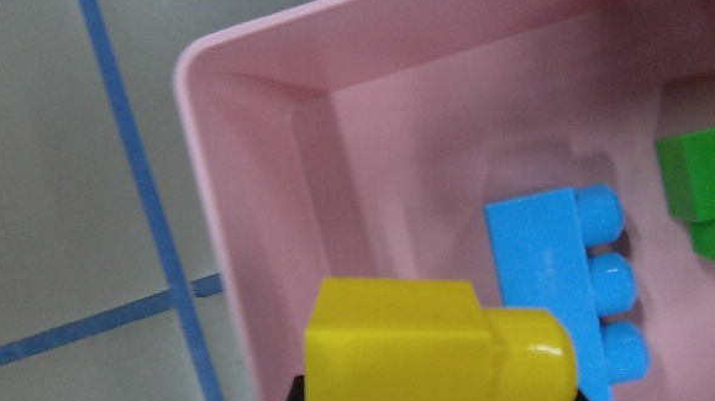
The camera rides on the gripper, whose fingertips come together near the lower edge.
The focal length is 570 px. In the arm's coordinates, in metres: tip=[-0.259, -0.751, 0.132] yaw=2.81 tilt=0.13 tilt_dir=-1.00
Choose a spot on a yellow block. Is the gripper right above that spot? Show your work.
Yellow block: at (416, 372)
Spot straight below the gripper: (437, 396)
Error right in the image ≈ -0.004 m
Error up in the image ≈ 0.017 m
Image right, in the arm's axes = (cos(yaw), sin(yaw)) = (cos(2.81), sin(2.81)) = (-0.946, 0.326)
Image up, in the arm's axes = (-sin(yaw), cos(yaw)) = (-0.326, -0.946)
Move = error right × image right + error up × image up = -0.004 × (-0.946, 0.326) + 0.017 × (-0.326, -0.946) = (-0.002, -0.017) m
New position = tip + move = (-0.259, -0.751) + (-0.002, -0.017) = (-0.261, -0.768) m
Length of the move = √((-0.002)² + (-0.017)²) = 0.017 m
Lined up (within 0.02 m)? 0.017 < 0.02, so yes
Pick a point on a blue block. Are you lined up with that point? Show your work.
Blue block: at (542, 233)
Spot straight below the gripper: (437, 396)
Error right in the image ≈ 0.044 m
Error up in the image ≈ 0.036 m
Image right, in the arm's axes = (cos(yaw), sin(yaw)) = (cos(2.81), sin(2.81)) = (-0.946, 0.326)
Image up, in the arm's axes = (-sin(yaw), cos(yaw)) = (-0.326, -0.946)
Move = error right × image right + error up × image up = 0.044 × (-0.946, 0.326) + 0.036 × (-0.326, -0.946) = (-0.053, -0.020) m
New position = tip + move = (-0.259, -0.751) + (-0.053, -0.020) = (-0.312, -0.771) m
Length of the move = √((-0.053)² + (-0.020)²) = 0.057 m
Lined up (within 0.02 m)? 0.057 ≥ 0.02, so no
